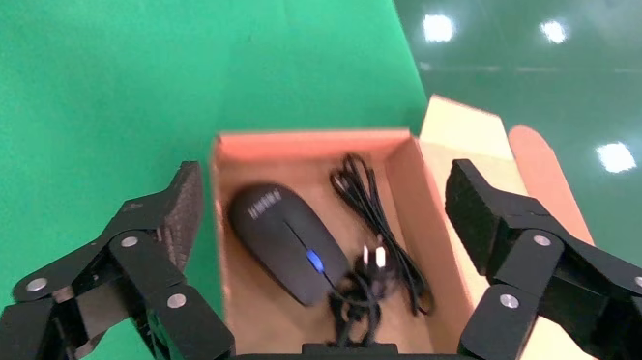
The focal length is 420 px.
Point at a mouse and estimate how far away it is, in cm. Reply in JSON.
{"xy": [281, 232], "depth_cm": 32.0}
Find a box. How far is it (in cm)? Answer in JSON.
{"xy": [290, 157], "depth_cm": 37.6}
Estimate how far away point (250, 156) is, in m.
0.36
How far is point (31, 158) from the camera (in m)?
0.32
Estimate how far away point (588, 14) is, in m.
0.69
